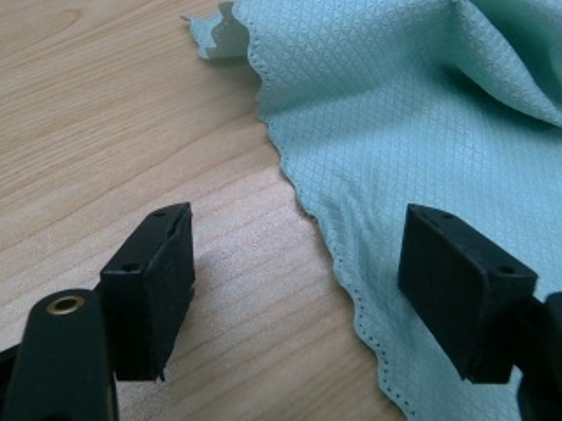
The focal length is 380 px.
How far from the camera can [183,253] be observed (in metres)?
0.085

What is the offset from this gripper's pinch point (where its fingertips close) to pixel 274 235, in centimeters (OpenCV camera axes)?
(-0.5, 0.0, 0.1)

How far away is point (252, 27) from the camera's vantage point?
0.412 feet

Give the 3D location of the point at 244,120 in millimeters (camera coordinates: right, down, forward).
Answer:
(-13, -33, 138)

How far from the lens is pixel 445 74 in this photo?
0.151 meters

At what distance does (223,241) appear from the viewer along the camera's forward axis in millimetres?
113

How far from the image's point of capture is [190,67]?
151 mm

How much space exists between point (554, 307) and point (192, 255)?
0.078 meters

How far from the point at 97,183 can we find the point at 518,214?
0.135 meters

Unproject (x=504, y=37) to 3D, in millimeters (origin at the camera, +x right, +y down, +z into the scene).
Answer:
(83, -65, 146)

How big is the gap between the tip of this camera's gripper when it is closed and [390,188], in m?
0.037

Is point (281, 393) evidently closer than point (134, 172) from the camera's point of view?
Yes

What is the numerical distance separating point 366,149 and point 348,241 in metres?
0.036

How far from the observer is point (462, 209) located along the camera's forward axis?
0.121 m

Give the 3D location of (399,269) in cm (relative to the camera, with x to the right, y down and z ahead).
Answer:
(3.1, 1.5, 10.1)

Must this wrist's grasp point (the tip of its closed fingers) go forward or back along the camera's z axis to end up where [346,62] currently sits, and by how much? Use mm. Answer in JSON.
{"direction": "forward", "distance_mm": 19}

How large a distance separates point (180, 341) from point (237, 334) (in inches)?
0.60

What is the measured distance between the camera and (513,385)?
0.277ft

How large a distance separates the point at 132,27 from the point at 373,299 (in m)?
0.150

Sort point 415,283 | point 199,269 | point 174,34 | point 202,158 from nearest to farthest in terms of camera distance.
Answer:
point 415,283
point 199,269
point 202,158
point 174,34

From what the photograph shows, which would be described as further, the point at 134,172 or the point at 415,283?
the point at 134,172

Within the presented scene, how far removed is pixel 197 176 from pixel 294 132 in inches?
1.49

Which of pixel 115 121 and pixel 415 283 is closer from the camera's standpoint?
pixel 415 283

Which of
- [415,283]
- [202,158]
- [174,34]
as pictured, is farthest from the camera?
[174,34]

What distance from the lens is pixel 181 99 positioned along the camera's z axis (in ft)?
0.465

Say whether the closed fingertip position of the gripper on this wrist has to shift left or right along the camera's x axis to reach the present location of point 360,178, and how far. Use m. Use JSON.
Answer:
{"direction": "right", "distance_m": 0.023}

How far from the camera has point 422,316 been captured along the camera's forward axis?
8.6cm
